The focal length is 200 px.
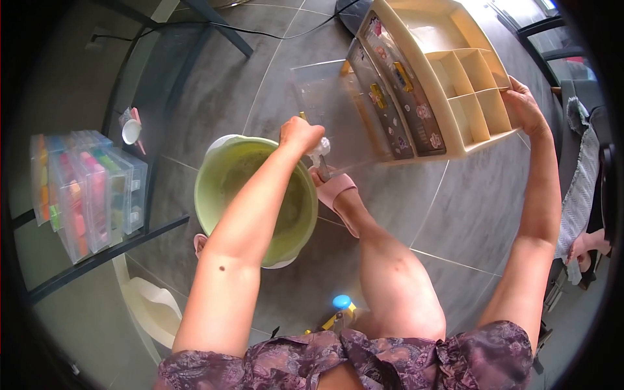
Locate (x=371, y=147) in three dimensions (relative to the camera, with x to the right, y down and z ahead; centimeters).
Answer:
(14.6, -11.8, 47.0)

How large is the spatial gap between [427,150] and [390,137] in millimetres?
103

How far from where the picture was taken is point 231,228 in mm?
211

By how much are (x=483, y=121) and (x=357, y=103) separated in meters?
0.312

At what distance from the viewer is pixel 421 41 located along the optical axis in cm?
20.7

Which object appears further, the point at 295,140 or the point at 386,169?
the point at 386,169

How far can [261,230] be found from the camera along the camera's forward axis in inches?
9.41

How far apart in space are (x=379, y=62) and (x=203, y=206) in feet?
1.676

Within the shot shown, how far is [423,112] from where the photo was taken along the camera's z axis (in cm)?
23.7

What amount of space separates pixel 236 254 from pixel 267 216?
0.213 ft

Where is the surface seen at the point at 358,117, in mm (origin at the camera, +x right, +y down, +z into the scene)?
(113, -191, 457)

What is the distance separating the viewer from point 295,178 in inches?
20.64

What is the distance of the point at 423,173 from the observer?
53.4cm

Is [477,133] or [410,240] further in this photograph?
[410,240]

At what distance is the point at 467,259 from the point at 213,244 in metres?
0.815

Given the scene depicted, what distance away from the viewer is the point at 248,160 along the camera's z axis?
0.510m

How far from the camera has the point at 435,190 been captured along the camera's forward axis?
53.5 cm

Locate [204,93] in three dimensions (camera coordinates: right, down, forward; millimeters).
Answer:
(-336, -320, 499)

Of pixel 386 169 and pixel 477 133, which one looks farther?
pixel 386 169

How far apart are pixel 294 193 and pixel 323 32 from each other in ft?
1.561

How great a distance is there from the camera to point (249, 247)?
221 millimetres
